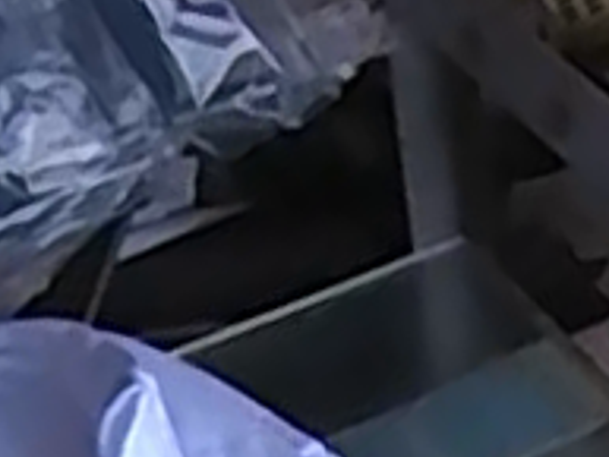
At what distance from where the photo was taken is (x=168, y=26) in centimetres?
83.2

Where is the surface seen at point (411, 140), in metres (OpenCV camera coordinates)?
(0.090, -0.074, 1.525)

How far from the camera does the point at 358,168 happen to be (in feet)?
6.20

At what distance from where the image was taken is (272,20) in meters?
1.00

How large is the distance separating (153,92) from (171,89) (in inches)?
0.44

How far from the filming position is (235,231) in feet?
6.31

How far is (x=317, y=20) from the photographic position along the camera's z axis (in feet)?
3.37

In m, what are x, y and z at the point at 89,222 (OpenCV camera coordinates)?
(-0.100, -0.003, 0.848)

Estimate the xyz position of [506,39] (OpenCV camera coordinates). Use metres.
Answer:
(0.104, -0.098, 0.942)

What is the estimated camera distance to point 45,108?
85.1cm

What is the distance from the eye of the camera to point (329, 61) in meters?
1.03

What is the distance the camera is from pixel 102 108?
2.864 ft

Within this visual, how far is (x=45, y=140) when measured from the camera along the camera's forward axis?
2.806ft
